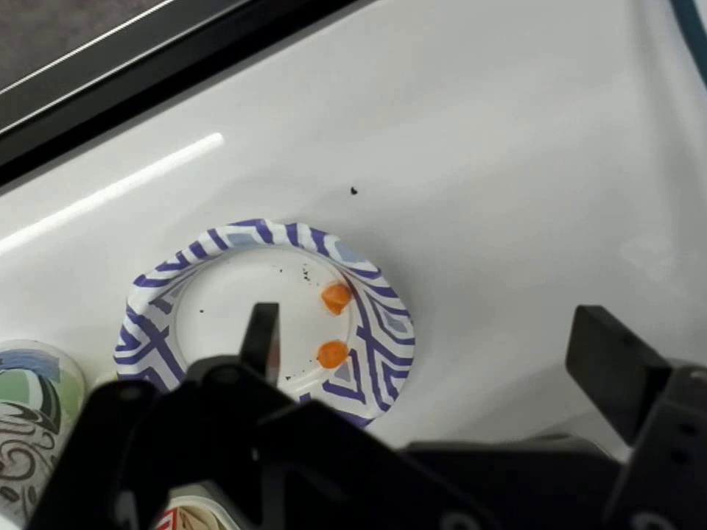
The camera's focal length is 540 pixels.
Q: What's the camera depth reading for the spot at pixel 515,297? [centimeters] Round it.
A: Somewhere near 33 cm.
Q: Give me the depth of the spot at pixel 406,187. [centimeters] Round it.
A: Approximately 29 cm.
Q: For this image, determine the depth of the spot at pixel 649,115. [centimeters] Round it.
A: 29 cm, roughly.
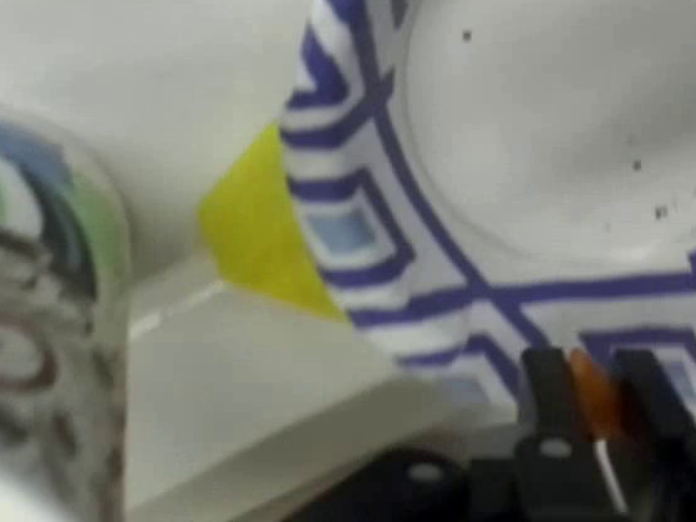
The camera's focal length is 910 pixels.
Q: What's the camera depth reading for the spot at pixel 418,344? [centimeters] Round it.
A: Somewhere near 19 cm.
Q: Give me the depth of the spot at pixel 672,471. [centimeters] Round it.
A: Approximately 13 cm.
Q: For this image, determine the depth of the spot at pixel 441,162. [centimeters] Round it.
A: 21 cm, roughly.
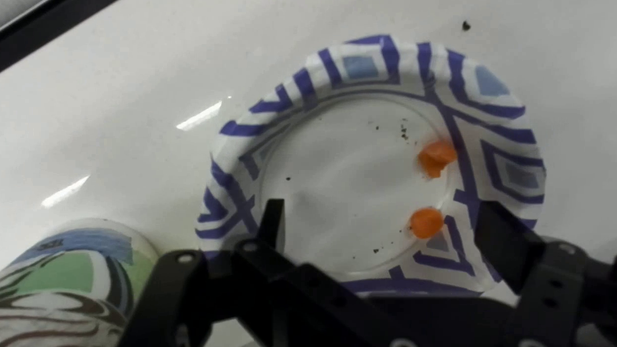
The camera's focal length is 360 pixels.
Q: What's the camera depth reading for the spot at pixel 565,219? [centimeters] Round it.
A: Somewhere near 22 cm.
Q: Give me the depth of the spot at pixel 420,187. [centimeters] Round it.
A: Approximately 19 cm.
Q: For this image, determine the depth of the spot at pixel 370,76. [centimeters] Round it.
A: 13 cm, roughly.
